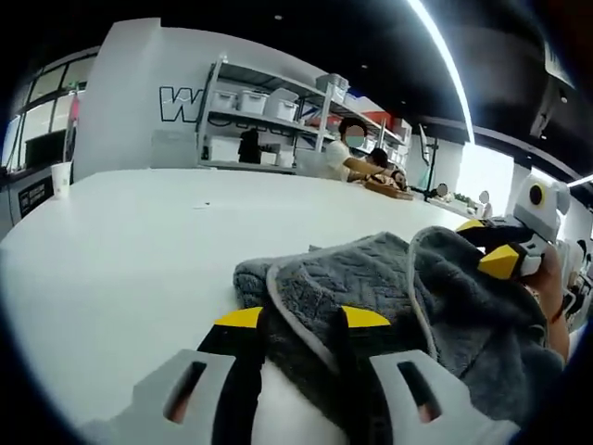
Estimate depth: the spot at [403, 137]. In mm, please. Maybe 4150 millimetres.
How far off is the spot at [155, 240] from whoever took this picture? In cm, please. Depth: 18.7 centimetres.
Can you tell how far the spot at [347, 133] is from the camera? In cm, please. About 151.5 centimetres from the camera.
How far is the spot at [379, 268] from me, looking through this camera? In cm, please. Around 17.4 centimetres.
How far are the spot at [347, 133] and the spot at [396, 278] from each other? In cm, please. Close to 160.2 centimetres.
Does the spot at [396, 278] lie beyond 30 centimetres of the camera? No
